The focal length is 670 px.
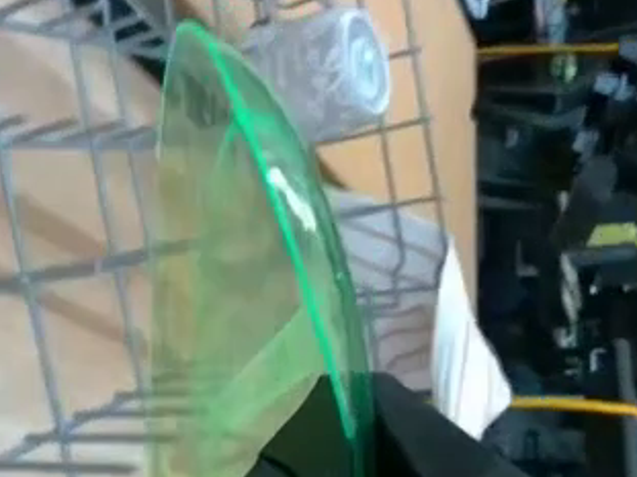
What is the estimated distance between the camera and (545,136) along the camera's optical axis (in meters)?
0.45

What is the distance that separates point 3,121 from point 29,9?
3.38 inches

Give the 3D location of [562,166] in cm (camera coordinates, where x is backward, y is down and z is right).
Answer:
(-44.9, -4.6, 15.9)

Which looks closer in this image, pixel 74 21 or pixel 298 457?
pixel 298 457

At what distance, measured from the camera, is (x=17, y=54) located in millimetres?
388

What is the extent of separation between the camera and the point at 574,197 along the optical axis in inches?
15.91

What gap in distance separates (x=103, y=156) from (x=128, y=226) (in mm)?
50

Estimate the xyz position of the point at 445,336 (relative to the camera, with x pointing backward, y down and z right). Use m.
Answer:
(-0.536, 0.080, 0.101)

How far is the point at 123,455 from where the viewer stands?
0.42 metres

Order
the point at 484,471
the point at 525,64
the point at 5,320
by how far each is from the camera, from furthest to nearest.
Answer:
the point at 525,64
the point at 5,320
the point at 484,471

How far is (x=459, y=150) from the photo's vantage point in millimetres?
1393

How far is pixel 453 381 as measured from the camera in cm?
51.8

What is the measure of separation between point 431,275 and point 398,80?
20.98 inches

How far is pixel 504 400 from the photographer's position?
565 millimetres

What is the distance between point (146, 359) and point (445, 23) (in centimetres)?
114.4

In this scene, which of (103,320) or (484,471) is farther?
(103,320)

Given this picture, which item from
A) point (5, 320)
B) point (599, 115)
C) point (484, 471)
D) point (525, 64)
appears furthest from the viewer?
point (525, 64)

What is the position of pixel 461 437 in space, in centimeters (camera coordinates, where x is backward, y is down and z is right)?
(-7.8, 2.4, 1.7)

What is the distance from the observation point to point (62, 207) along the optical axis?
405 mm

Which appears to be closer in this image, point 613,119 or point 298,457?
point 298,457

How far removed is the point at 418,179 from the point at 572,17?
1793 millimetres

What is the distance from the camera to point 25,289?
0.37 metres

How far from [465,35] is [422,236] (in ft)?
3.66
